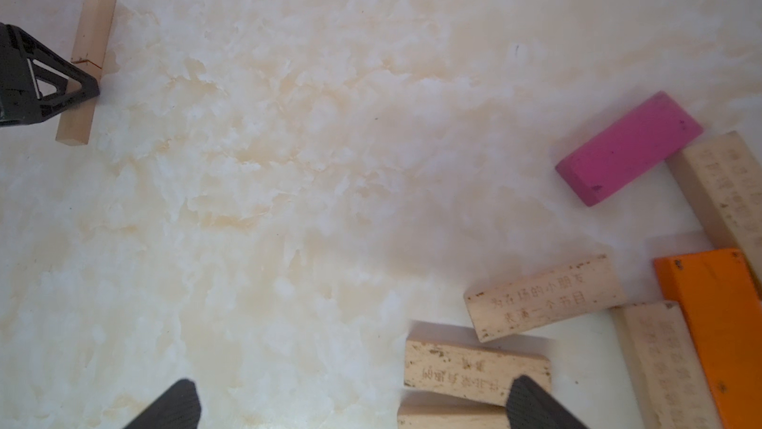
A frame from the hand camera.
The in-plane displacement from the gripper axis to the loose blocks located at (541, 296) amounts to 10.4 centimeters right and 2.5 centimeters down.
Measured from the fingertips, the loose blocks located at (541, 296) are 13.0 centimeters away.
